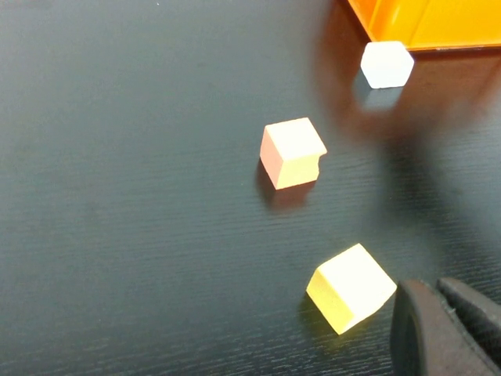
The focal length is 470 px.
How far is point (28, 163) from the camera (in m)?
0.373
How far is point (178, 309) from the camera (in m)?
0.313
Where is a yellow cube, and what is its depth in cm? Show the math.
Location: (351, 287)
Endpoints: (318, 310), (379, 265)
Size in pixels = sqrt((379 - 318)^2 + (310 - 265)^2) = 76 px
True size: about 5.0 cm
Distance = focal length * true size / size in pixels = 470 * 5.0 / 76 = 30.9 cm
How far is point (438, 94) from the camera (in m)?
0.472
